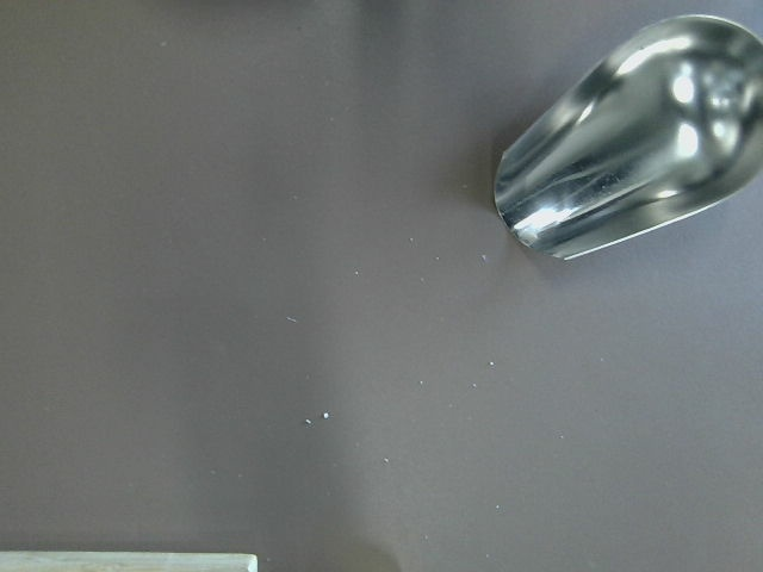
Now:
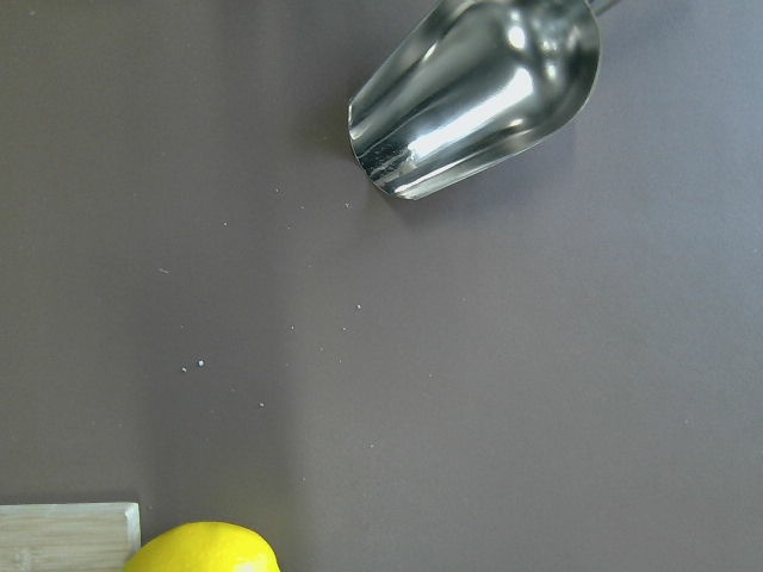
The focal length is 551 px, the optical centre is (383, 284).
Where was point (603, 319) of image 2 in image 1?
[745, 387]
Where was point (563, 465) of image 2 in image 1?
[692, 533]
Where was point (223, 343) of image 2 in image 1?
[349, 396]
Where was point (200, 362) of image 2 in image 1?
[325, 415]
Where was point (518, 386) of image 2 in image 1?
[651, 452]
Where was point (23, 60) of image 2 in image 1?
[152, 93]
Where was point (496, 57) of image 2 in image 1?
[658, 116]
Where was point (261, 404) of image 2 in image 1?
[386, 460]
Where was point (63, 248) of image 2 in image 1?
[189, 292]
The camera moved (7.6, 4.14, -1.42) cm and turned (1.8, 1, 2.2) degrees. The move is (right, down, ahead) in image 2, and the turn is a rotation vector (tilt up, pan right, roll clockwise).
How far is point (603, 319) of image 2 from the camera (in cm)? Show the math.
In image 1: (745, 387)
Lens distortion: small
With the camera's turn undone = (745, 387) rotated by (-1.8, -1, -2.2) degrees = (737, 390)
Parallax in x = 737 - 603 = 134 px
Pixels from centre = 737 - 383 = 354 px
Depth = (focal length × move right - pixels from centre × move ahead) / parallax = (551 × 7.6 - 354 × (-1.42)) / 134 = (4187.6 - (-502.68)) / 134 = 4690.28 / 134 = 35.0 cm
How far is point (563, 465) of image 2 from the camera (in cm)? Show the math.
In image 1: (692, 533)
Lens distortion: small
With the camera's turn undone = (692, 533) rotated by (-1.8, -1, -2.2) degrees = (693, 540)
Parallax in x = 693 - 563 = 130 px
Pixels from centre = 693 - 383 = 310 px
Depth = (focal length × move right - pixels from centre × move ahead) / parallax = (551 × 7.6 - 310 × (-1.42)) / 130 = (4187.6 - (-440.2)) / 130 = 4627.8 / 130 = 35.6 cm
